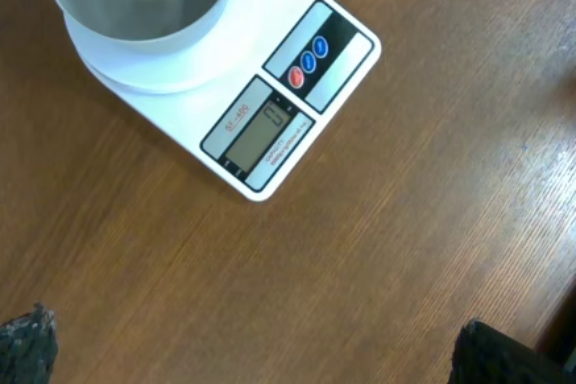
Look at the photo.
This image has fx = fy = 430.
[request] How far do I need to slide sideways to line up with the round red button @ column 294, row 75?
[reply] Probably 0.024 m right.
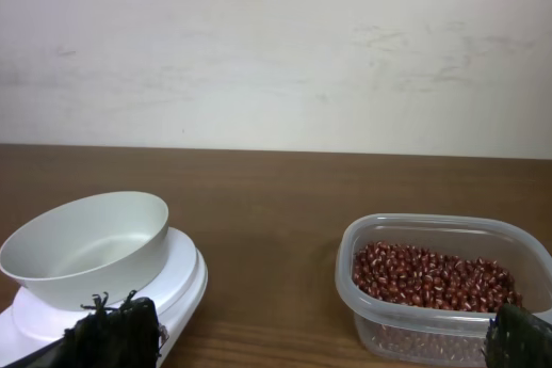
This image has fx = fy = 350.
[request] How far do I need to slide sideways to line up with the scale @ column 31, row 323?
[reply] Probably 0.229 m left.
